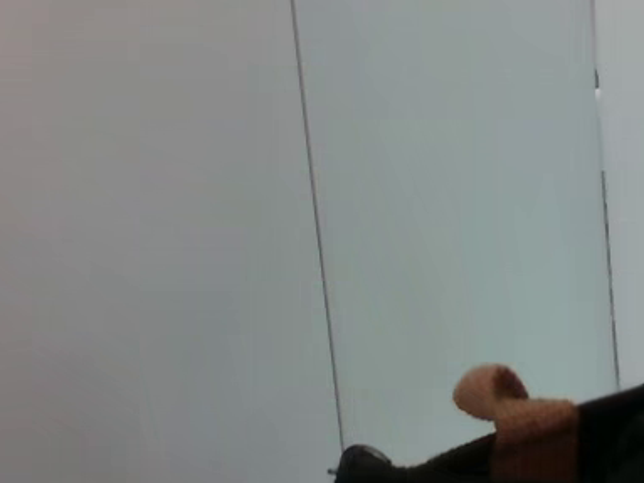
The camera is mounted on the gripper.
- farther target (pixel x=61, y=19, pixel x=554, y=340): pixel x=554, y=340
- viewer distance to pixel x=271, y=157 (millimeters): 528
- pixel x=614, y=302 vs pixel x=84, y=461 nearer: pixel x=84, y=461
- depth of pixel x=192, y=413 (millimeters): 482
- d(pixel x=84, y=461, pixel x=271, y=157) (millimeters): 183
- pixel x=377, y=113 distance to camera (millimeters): 606
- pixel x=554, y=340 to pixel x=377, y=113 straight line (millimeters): 289
